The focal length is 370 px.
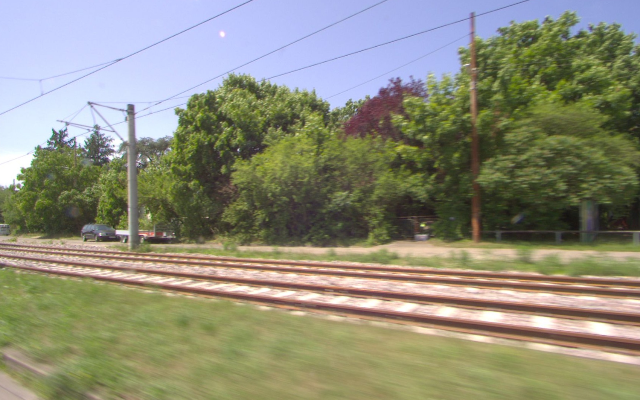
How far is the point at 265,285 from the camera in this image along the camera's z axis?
817 centimetres

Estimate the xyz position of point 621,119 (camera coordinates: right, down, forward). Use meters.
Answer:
(17.35, -4.46, 21.71)

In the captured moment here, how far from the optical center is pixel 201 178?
92.8 ft

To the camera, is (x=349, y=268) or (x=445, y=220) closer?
(x=349, y=268)

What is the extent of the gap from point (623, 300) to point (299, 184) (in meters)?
16.2

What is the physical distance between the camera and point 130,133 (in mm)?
19145

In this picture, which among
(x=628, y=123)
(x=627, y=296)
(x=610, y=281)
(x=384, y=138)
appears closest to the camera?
(x=627, y=296)

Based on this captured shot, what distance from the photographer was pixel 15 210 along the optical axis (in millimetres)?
52805

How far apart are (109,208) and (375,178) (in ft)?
89.1

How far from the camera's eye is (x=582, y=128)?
17360 millimetres

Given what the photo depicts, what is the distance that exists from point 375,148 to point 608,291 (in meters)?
14.7

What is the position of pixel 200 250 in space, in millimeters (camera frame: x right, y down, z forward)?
(-5446, 2198, 16641)

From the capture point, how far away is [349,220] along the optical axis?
20.5m

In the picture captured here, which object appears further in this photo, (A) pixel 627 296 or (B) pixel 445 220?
(B) pixel 445 220

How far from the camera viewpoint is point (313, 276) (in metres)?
9.08

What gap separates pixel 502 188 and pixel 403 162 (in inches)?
260

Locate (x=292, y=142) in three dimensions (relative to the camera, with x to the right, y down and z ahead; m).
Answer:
(-1.54, -3.11, 20.86)

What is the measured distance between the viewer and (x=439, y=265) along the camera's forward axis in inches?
410

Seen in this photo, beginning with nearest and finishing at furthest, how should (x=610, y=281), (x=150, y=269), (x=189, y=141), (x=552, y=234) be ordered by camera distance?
(x=610, y=281), (x=150, y=269), (x=552, y=234), (x=189, y=141)

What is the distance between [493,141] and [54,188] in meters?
46.0

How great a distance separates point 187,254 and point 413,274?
33.6 ft

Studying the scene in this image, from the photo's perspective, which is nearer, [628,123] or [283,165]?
[283,165]

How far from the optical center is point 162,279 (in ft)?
31.5
